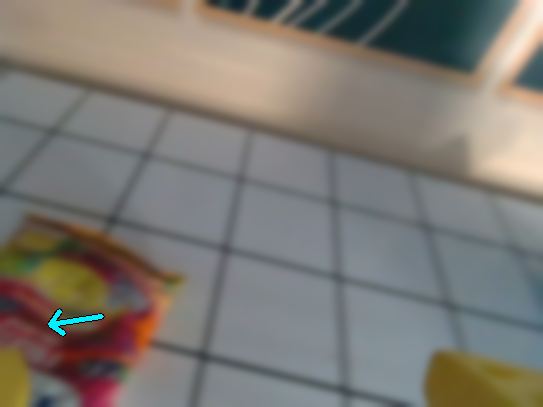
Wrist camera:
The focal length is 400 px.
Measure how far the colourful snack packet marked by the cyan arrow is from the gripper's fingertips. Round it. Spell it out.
eighteen centimetres
